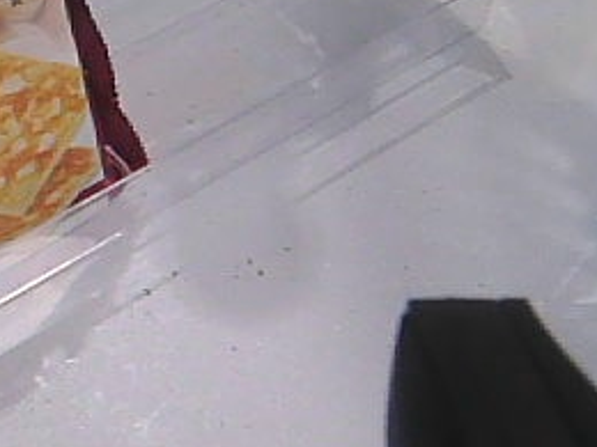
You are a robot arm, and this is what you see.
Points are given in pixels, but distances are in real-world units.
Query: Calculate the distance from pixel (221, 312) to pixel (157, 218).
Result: 4.5 centimetres
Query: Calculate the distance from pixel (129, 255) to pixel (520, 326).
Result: 30.4 centimetres
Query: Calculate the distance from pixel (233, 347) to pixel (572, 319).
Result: 11.9 centimetres
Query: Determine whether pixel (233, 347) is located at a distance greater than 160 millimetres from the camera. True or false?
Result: true
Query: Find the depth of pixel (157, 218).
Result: It's roughly 41.3 centimetres from the lens.
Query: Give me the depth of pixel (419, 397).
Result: Depth: 10.6 centimetres.
